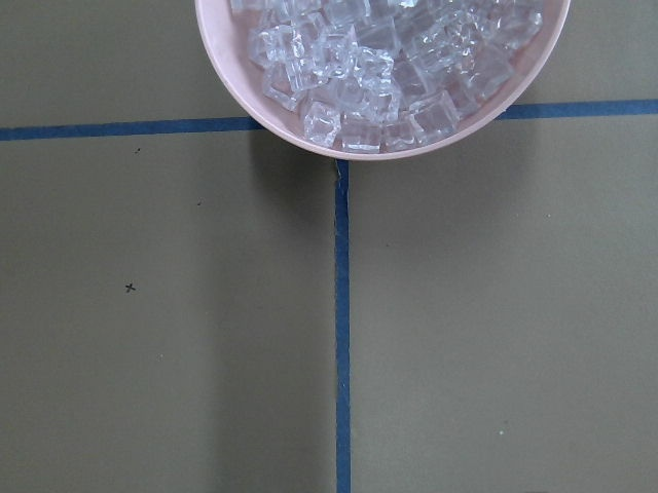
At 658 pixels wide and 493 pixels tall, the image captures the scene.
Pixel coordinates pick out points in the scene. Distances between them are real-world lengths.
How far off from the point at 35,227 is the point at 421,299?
12.29 inches

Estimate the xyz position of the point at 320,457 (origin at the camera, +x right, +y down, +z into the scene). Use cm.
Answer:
(-0.8, 16.0, 35.6)

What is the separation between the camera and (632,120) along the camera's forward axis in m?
0.332

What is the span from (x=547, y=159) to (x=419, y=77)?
119 mm

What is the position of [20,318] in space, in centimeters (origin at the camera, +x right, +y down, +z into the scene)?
(-25.3, 6.0, 38.6)

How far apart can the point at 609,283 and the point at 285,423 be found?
0.255 meters

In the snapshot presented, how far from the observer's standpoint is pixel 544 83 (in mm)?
339

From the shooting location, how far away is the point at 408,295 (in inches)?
13.75

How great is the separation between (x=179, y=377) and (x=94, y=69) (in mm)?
254

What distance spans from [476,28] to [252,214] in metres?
0.198

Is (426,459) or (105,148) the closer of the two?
(426,459)

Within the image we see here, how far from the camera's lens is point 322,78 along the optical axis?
0.297 meters

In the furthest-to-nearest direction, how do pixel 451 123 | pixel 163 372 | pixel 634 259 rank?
pixel 163 372, pixel 634 259, pixel 451 123

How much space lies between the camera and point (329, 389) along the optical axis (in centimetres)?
35.6

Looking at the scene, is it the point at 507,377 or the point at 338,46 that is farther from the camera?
the point at 507,377

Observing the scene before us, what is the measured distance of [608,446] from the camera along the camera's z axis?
33.3 centimetres

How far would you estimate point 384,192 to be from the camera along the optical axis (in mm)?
352

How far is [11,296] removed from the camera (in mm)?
387

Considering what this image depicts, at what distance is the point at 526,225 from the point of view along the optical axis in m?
0.340

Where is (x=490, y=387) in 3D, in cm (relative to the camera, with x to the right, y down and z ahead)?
(11.6, 10.3, 34.2)

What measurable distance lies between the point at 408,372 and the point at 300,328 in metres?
0.086

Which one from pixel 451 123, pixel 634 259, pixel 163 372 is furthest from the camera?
pixel 163 372

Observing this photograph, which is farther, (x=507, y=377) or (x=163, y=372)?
(x=163, y=372)
